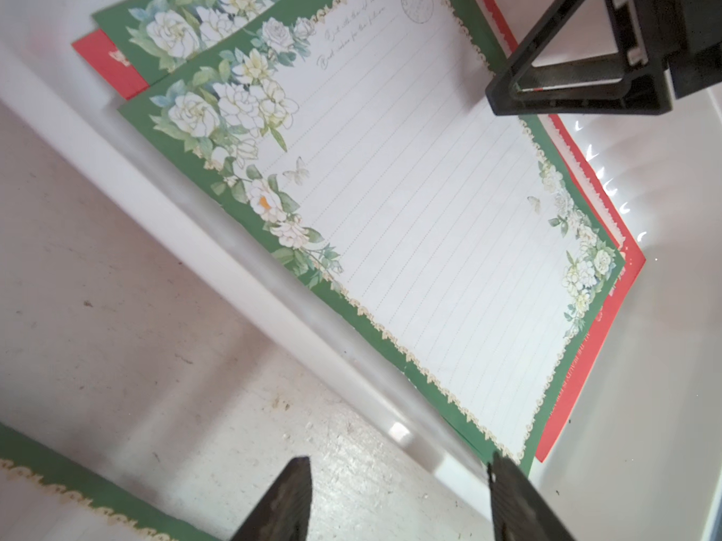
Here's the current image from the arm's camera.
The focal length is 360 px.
Prompt: How far is the point at [443, 539] located from the point at [188, 483]?
(a) 0.130m
(b) 0.239m
Response: a

Prompt: How far is the point at [610, 249] located from the point at [33, 458]?
(a) 0.670m
(b) 0.321m
Response: b

Prompt: How far is the point at [621, 182] located from the point at [347, 169]?
(a) 0.141m
(b) 0.208m
(c) 0.309m
(d) 0.095m
Response: b

Prompt: Give me the range from the camera to the point at [188, 483].
(a) 0.061m
(b) 0.094m
(c) 0.145m
(d) 0.039m
Response: c

Prompt: Please report the distance between the lens and the point at [347, 169].
(a) 0.177m
(b) 0.093m
Response: a

